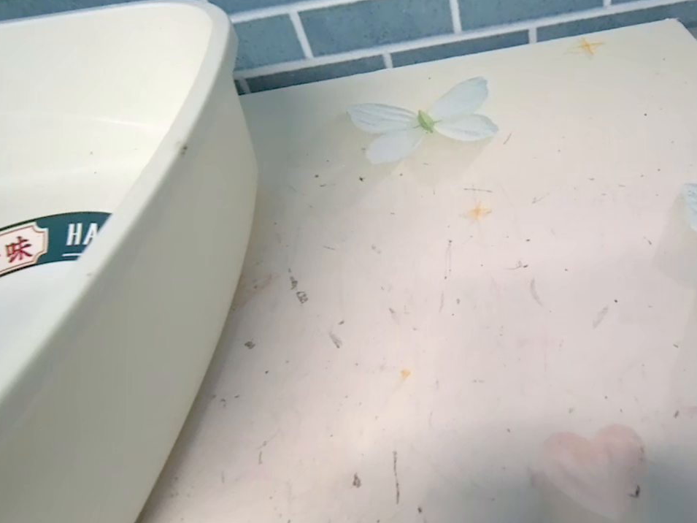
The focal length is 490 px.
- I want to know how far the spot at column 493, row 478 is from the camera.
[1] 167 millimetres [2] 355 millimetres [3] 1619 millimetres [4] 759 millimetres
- [1] 167 millimetres
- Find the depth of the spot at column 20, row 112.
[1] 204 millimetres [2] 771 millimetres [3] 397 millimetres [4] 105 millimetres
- [3] 397 millimetres
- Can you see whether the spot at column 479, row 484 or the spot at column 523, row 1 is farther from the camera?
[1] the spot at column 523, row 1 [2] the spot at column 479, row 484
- [1] the spot at column 523, row 1
